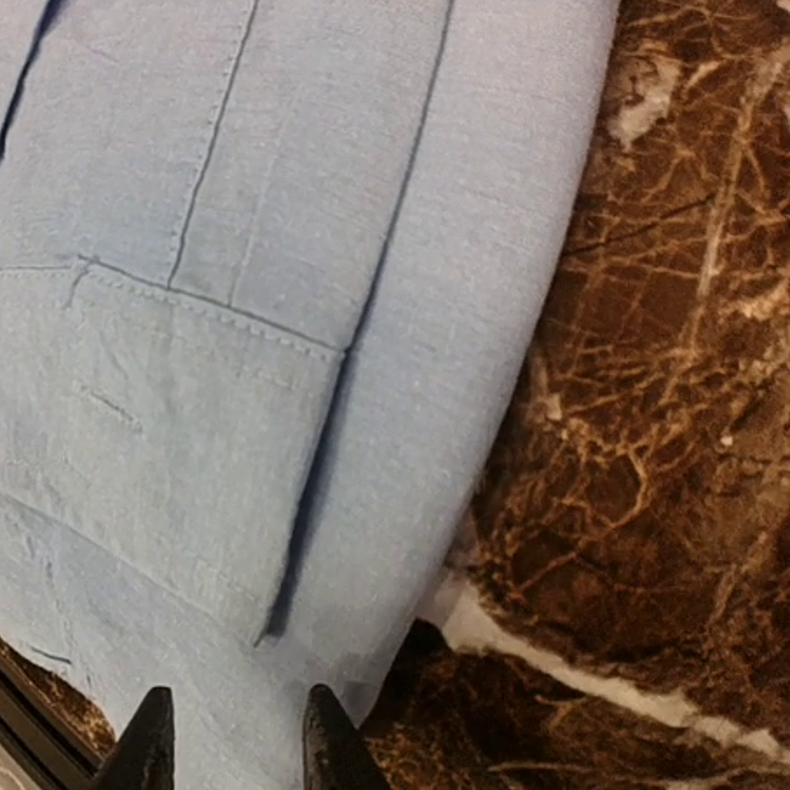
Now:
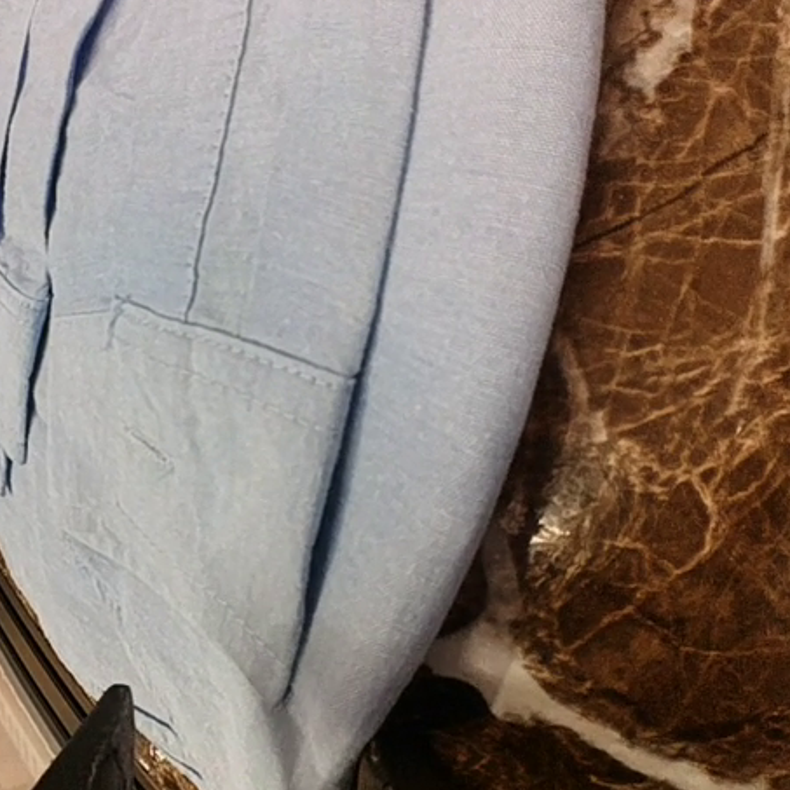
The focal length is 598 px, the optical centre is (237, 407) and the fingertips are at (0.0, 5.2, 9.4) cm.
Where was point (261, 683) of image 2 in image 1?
[239, 625]
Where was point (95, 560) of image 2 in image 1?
[27, 517]
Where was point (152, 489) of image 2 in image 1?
[113, 447]
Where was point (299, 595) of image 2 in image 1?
[285, 545]
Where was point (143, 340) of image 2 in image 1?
[115, 302]
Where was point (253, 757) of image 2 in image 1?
[214, 699]
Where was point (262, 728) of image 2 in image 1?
[237, 665]
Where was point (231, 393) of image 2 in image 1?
[218, 359]
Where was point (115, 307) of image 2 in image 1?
[79, 267]
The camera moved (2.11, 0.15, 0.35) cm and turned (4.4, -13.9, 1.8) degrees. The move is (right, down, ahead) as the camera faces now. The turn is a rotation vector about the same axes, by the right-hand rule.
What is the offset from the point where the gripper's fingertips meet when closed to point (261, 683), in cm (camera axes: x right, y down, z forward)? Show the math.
Match in image 1: (239, 625)
Lens distortion: noticeable, but triangulation still works here
Without the rotation = (239, 625) rotated by (-4.4, 13.9, -1.8) degrees = (398, 685)
Shift in x = 398 - 261 = 137 px
Pixels from centre = 398 - 237 = 161 px
Depth = (focal length × move right - pixels from centre × move ahead) / shift = (598 × 2.11 - 161 × 0.35) / 137 = (1261.78 - 56.35) / 137 = 1205.43 / 137 = 8.8 cm
Right of the camera ≈ 0.4 cm
Down from the camera ≈ 4.4 cm
Offset = (right, down, depth) - fingertips = (0.4, 4.4, 8.8) - (0.0, 5.2, 9.4) = (0.4, -0.8, -0.6) cm
Is that point where the fingertips would close? maybe
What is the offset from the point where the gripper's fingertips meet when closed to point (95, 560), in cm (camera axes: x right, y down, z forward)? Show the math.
Match in image 1: (27, 517)
Lens distortion: small
Without the rotation = (27, 517) rotated by (-4.4, 13.9, -1.8) degrees = (182, 562)
Shift in x = 182 - 95 = 87 px
Pixels from centre = 182 - 237 = -55 px
Depth = (focal length × move right - pixels from centre × move ahead) / shift = (598 × 2.11 - (-55) × 0.35) / 87 = (1261.78 - (-19.25)) / 87 = 1281.03 / 87 = 14.7 cm
Right of the camera ≈ -3.6 cm
Down from the camera ≈ 3.9 cm
Offset = (right, down, depth) - fingertips = (-3.6, 3.9, 14.7) - (0.0, 5.2, 9.4) = (-3.6, -1.3, 5.3) cm
Is that point where the fingertips would close? no
